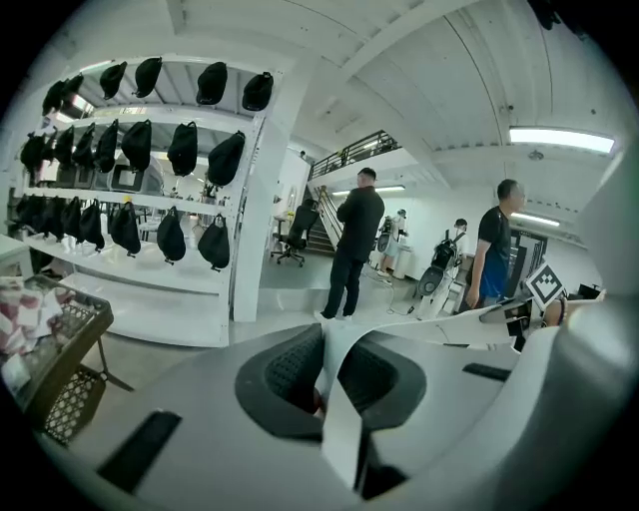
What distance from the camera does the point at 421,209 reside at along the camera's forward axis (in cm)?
331.7

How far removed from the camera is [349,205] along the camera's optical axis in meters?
1.390

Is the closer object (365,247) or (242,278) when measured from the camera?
(242,278)

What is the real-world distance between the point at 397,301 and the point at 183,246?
10.368 feet

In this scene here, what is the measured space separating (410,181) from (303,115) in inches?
194.48

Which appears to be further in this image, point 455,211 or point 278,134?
point 455,211

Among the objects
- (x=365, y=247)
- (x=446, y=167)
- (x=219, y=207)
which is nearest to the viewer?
(x=219, y=207)

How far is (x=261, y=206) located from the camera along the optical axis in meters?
1.149

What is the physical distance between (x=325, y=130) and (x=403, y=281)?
651.1cm

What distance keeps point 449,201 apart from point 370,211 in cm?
292.4

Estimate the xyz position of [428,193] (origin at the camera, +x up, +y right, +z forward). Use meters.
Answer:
(1.512, 2.672, 3.162)

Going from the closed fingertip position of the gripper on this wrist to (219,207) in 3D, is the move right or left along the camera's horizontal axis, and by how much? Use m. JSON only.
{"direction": "left", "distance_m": 0.511}

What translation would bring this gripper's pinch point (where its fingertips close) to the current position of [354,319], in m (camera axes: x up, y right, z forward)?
(-0.798, 0.417, 1.704)

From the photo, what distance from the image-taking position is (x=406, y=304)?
260.6 cm

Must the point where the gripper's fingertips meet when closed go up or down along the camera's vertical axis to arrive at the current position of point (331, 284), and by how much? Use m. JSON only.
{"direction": "down", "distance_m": 0.284}

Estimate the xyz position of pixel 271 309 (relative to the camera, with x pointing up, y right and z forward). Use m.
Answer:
(-0.641, -0.573, 1.604)

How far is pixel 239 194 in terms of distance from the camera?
2.205 ft

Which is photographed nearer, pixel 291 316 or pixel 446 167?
pixel 291 316

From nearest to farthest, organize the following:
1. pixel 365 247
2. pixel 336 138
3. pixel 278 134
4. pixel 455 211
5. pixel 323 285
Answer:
pixel 278 134
pixel 365 247
pixel 323 285
pixel 455 211
pixel 336 138

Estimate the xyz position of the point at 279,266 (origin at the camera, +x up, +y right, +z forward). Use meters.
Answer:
(-0.210, -0.661, 2.284)

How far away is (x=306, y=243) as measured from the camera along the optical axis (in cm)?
252.7

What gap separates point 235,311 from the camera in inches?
48.83

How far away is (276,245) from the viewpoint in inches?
117.63

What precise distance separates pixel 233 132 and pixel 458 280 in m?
4.098

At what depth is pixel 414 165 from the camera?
239.7 cm

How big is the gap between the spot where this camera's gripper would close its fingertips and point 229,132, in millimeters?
905

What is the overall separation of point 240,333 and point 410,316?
2.431 m
